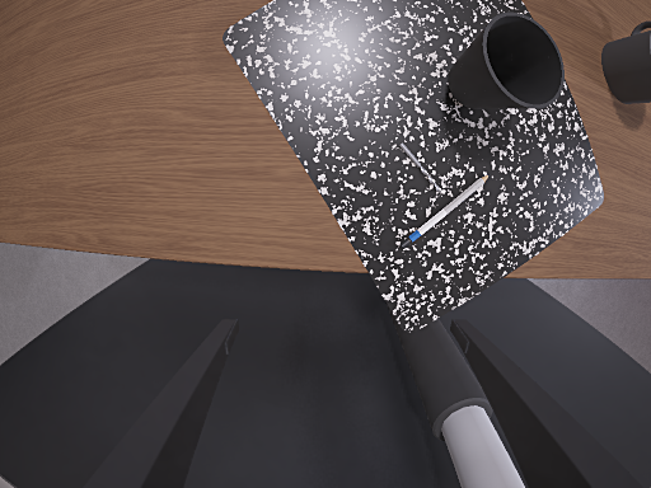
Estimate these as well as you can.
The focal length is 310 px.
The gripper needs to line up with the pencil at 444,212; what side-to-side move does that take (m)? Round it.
0.11 m to the right or so.
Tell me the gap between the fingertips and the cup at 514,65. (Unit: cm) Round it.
27 cm in a straight line.
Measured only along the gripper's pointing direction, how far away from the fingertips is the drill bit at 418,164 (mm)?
Roughly 185 mm ahead of the tips.
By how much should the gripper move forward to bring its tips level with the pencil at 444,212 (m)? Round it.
About 0.18 m along the axis.
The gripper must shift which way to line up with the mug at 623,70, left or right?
Right, no doubt.
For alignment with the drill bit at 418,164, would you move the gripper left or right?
Right!
